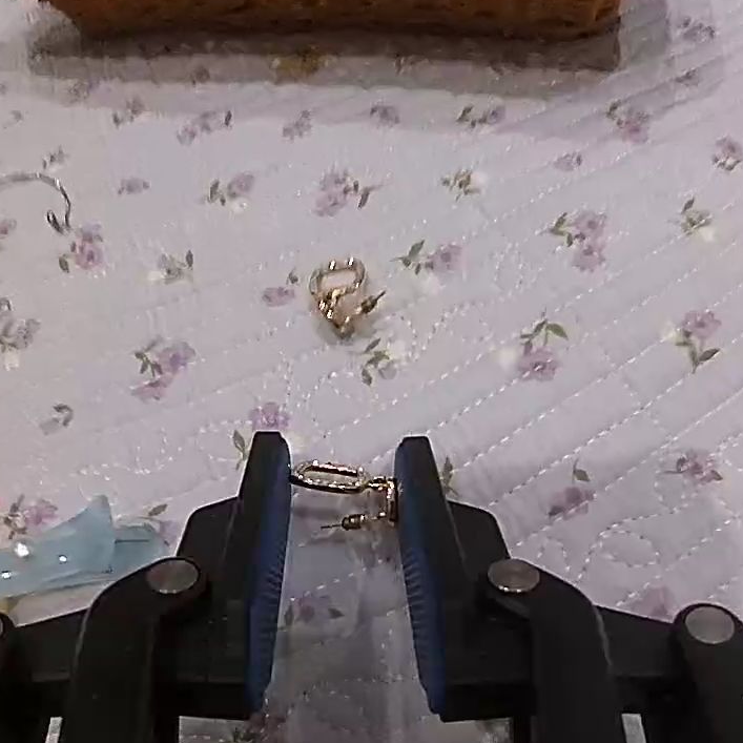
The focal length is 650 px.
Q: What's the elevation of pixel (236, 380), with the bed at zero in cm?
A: 0.0 centimetres
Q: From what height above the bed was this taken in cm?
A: 12.9 centimetres
